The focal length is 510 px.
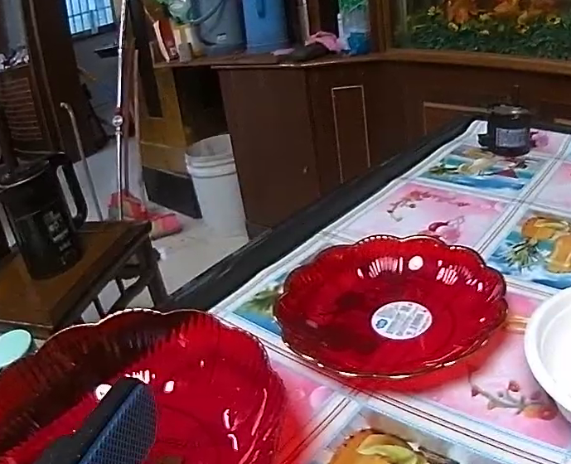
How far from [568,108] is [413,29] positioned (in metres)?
0.497

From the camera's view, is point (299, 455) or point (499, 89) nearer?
point (299, 455)

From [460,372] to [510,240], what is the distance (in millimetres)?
166

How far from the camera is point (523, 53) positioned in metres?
1.239

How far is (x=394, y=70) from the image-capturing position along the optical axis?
4.499ft

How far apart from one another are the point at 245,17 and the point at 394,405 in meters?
1.506

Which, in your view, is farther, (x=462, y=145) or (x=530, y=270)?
(x=462, y=145)

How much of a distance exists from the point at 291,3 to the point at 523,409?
1.480 metres

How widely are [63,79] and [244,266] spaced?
7.045 ft

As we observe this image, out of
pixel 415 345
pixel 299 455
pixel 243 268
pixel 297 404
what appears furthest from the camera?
pixel 243 268

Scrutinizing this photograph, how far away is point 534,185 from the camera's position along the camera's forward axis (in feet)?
1.562

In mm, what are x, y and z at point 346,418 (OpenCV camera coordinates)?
(28, 92, 240)

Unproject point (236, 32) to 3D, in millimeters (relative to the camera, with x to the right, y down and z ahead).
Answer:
(-176, -650, 1587)

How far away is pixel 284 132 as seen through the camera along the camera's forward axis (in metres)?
1.561

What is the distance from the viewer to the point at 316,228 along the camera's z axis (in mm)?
426

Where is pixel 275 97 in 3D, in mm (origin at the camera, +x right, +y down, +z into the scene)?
(-37, -407, 1518)

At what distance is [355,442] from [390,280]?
0.139m

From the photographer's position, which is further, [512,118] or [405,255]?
[512,118]

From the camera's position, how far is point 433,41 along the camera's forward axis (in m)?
1.356

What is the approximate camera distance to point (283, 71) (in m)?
1.470

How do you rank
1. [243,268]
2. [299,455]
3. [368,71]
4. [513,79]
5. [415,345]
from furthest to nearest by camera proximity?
[368,71], [513,79], [243,268], [415,345], [299,455]

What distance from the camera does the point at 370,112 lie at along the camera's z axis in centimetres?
145.9

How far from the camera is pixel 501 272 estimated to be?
0.341 m
